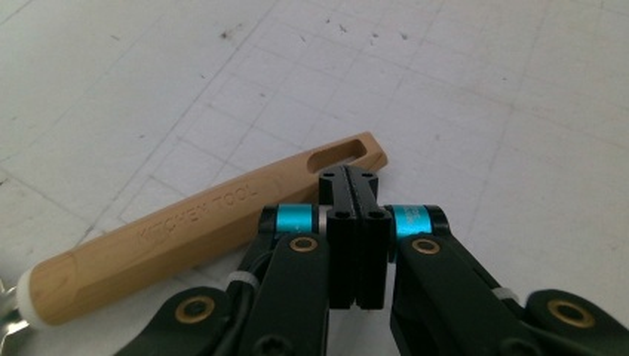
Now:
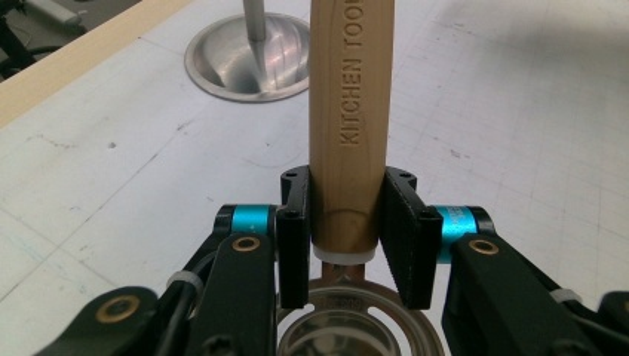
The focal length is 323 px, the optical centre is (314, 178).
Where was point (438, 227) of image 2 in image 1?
on the gripper
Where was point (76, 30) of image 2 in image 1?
out of view
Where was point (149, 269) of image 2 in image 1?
[19, 123]
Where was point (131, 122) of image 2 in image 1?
out of view
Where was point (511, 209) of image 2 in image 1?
[566, 26]
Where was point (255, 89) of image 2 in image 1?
out of view
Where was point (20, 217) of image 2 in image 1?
out of view
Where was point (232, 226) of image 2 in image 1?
on the gripper
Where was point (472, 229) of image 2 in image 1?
on the gripper
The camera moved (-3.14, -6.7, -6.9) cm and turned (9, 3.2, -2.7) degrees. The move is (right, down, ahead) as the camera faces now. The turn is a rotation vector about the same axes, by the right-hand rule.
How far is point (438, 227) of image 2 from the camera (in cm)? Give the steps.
Same point in image 1: it moves with the camera, so can't triangulate
Depth by eye ≈ 6.9 cm
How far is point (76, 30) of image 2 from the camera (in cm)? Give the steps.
Same point in image 1: out of view, so can't triangulate
Depth by eye ≈ 135.8 cm
